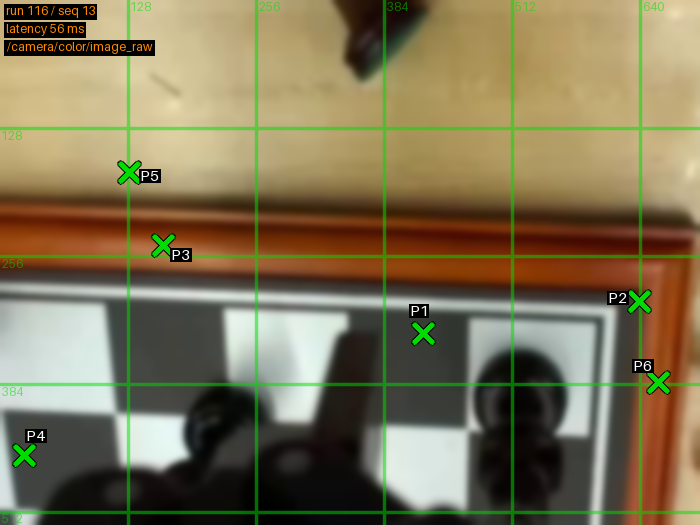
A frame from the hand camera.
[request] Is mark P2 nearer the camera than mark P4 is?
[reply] Yes
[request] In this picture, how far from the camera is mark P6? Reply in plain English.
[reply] It's roughly 29.5 centimetres from the lens.
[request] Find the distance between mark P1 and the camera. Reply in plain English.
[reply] Its depth is about 30.1 centimetres.
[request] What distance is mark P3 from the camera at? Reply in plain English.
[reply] The camera is 30.9 centimetres from mark P3.
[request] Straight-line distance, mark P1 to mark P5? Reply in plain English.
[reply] Approximately 11.1 centimetres.
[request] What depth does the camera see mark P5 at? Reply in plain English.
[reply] It's about 32.1 centimetres away.
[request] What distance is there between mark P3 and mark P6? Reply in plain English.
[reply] That's roughly 16.6 centimetres.
